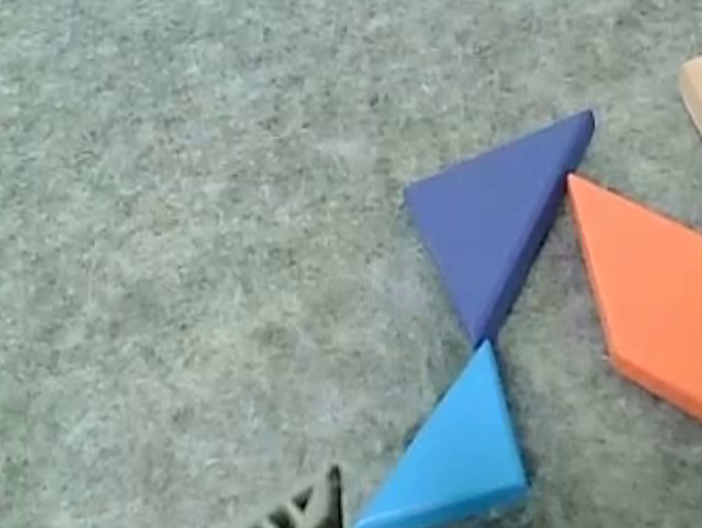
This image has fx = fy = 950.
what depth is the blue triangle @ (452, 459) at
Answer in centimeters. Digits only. 17.7
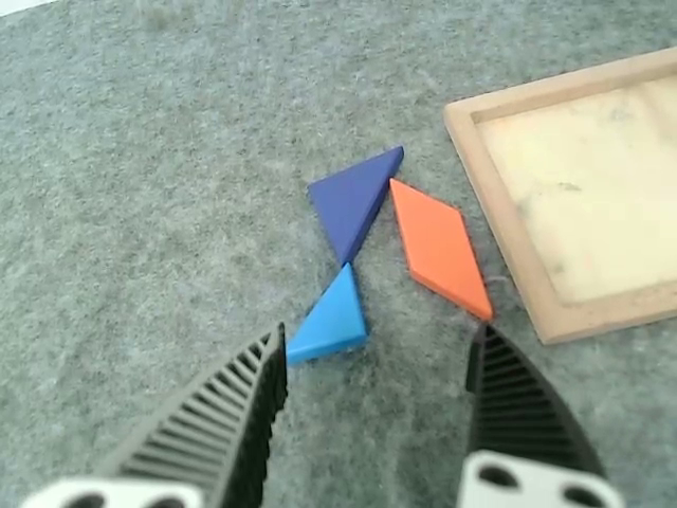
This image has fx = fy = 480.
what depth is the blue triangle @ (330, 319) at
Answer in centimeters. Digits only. 18.1
